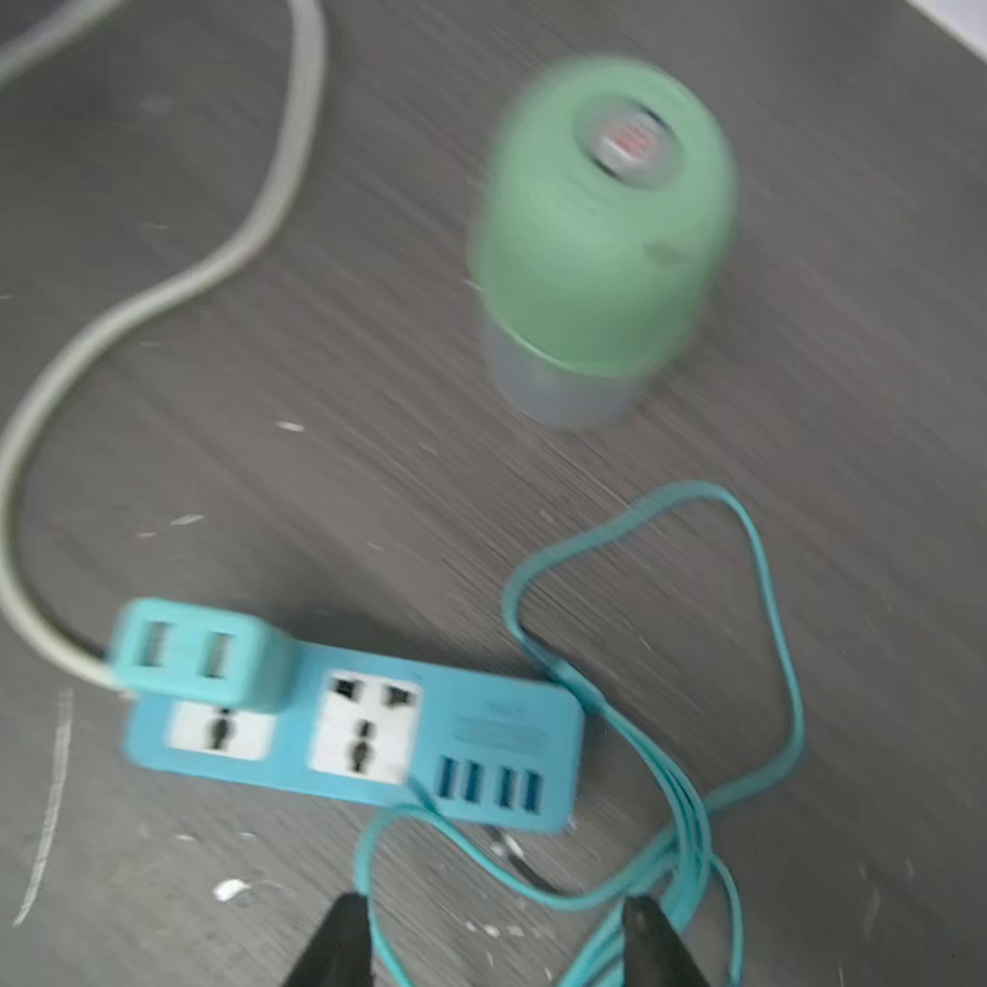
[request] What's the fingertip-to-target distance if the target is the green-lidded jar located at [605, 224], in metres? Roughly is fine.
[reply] 0.18
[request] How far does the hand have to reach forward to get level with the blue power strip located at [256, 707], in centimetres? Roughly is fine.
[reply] 9
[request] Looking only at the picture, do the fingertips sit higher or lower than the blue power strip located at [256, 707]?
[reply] lower
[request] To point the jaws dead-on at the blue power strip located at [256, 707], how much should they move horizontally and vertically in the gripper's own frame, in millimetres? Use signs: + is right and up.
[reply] (-85, -36)
